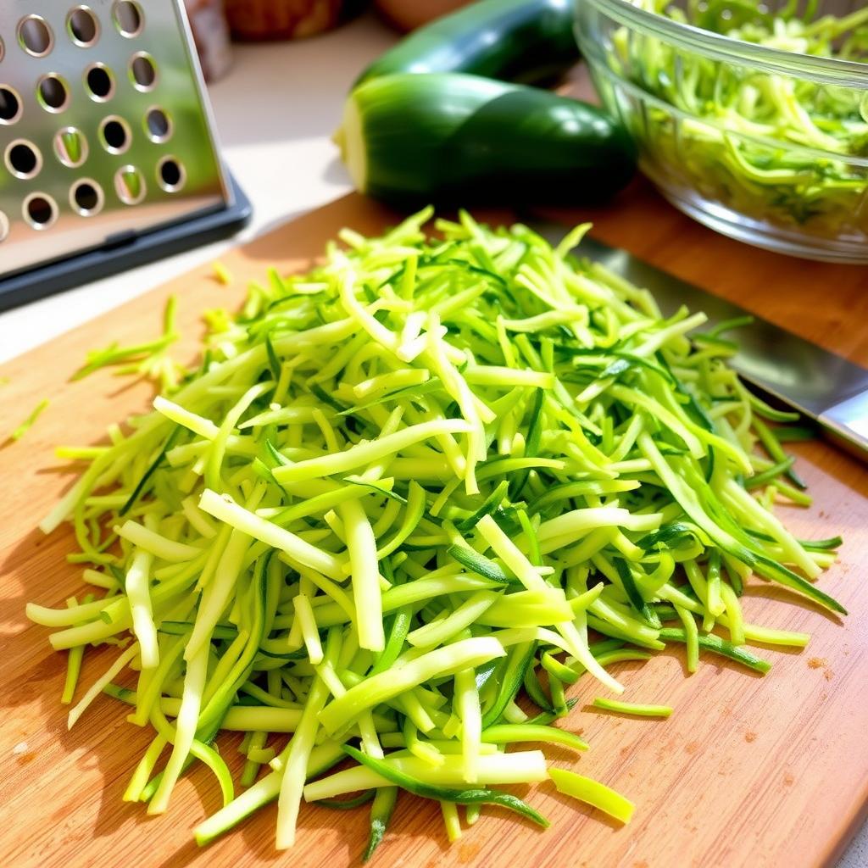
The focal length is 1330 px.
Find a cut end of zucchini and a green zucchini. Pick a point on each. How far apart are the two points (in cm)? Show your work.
Cut end of zucchini: at (353, 144), depth ≈ 67.7 cm
Green zucchini: at (478, 143), depth ≈ 66.3 cm
Gap in the image plane ≈ 6.3 cm
Depth gap = 67.7 - 66.3 = 1.4 cm
Straight-line distance = √(gap in the image plane² + depth gap²) = √(6.3² + 1.4²) = 6.5 cm
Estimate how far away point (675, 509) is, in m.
0.52
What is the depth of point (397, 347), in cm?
50.2
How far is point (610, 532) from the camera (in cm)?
49.8
